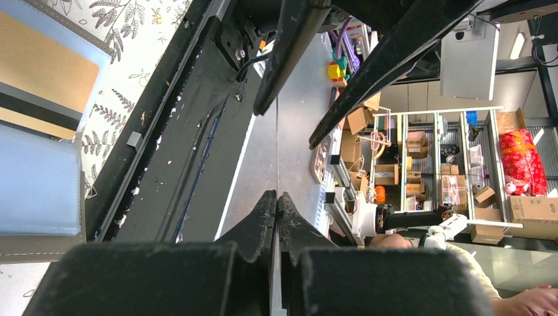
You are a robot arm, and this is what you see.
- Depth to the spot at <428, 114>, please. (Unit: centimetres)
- Roughly 413.6 cm.
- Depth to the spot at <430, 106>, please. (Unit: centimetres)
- Roughly 423.4 cm.
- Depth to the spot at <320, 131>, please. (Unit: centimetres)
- Roughly 13.1 cm.
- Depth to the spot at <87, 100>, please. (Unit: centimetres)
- Roughly 18.7 cm.
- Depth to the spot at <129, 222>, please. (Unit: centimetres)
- Roughly 23.2 cm.
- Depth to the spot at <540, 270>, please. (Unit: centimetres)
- Roughly 279.1 cm.
